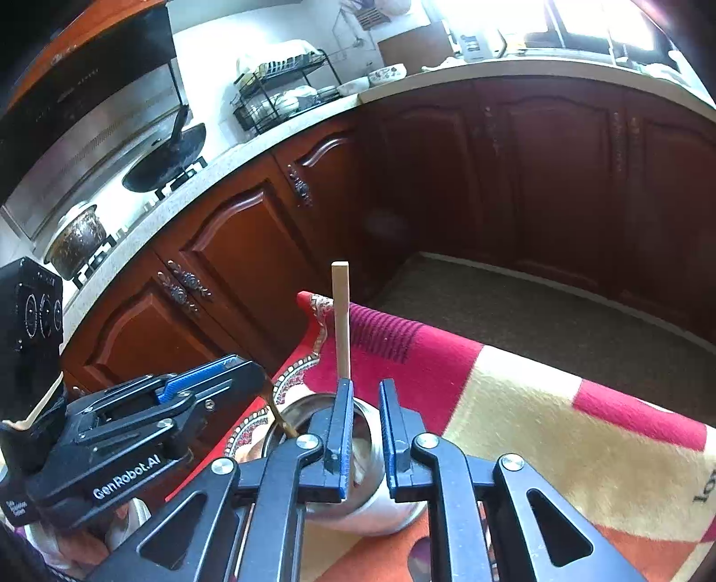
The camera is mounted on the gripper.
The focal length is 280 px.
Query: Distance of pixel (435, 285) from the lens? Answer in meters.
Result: 1.073 meters
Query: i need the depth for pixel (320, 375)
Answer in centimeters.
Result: 35.1 centimeters
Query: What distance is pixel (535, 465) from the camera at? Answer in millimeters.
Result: 171 millimeters
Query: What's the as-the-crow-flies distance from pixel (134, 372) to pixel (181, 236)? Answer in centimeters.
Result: 37.0 centimeters
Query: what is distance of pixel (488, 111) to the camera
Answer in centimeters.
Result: 52.6 centimeters
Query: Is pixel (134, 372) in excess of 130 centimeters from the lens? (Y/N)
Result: N
